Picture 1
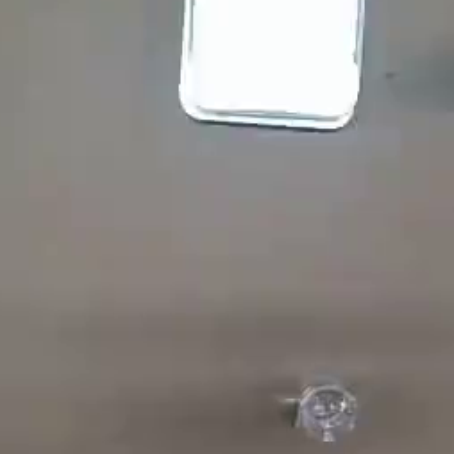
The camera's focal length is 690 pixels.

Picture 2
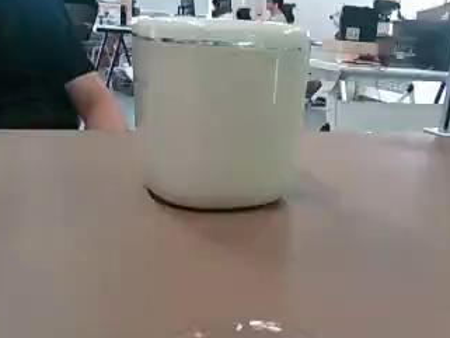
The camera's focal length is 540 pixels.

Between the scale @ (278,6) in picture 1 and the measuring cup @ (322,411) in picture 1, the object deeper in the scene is the measuring cup.
